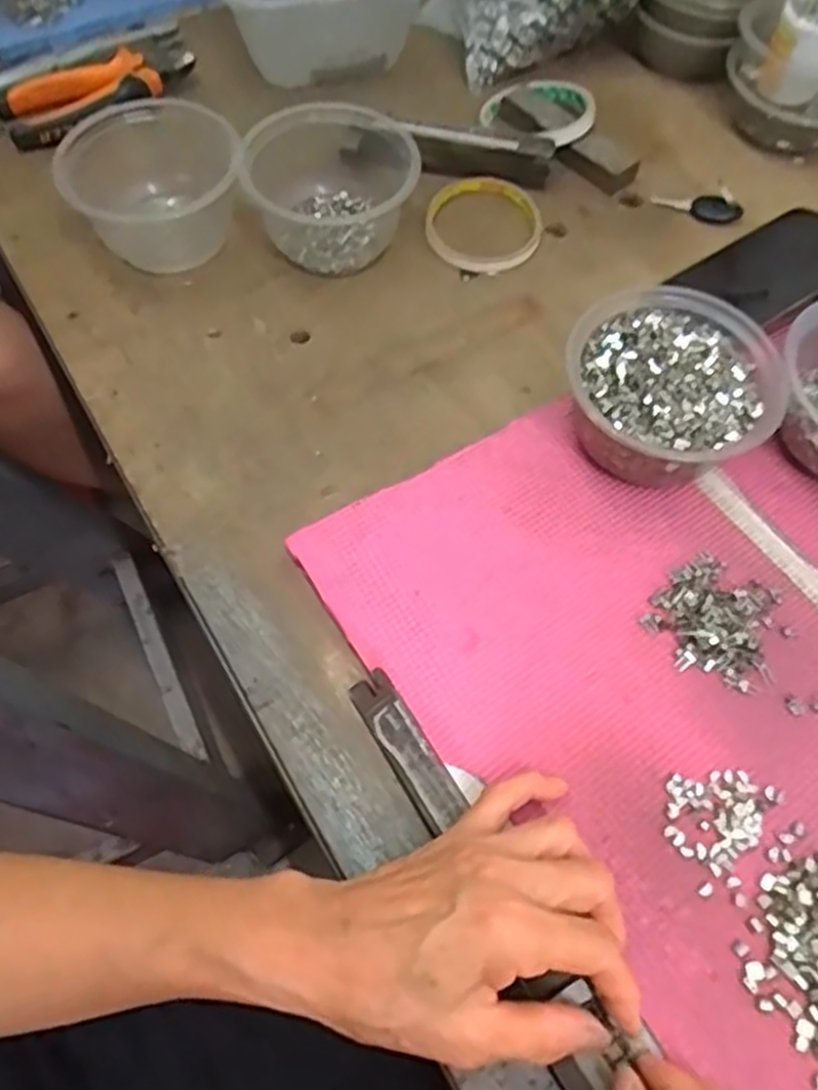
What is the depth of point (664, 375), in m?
0.42
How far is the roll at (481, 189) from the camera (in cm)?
56.3
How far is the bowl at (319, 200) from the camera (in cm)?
54.0
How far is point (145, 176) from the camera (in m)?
0.50
